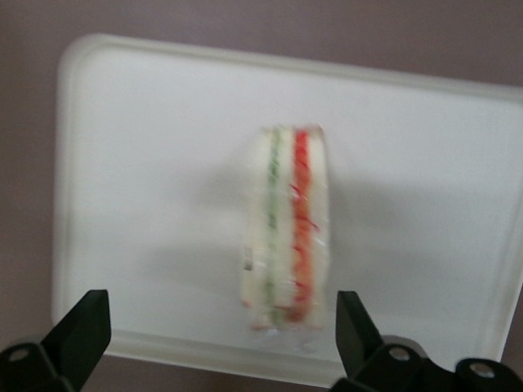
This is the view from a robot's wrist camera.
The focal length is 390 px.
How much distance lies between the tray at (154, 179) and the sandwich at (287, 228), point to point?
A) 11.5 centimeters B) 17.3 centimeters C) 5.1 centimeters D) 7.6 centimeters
A
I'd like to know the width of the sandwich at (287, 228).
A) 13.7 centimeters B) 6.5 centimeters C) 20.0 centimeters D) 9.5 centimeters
B
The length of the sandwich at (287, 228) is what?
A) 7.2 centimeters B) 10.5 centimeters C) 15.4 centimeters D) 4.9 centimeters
C
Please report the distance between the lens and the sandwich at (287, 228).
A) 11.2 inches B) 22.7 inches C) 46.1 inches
A
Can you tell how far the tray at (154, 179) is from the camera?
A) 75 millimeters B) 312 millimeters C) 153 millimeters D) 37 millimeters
B
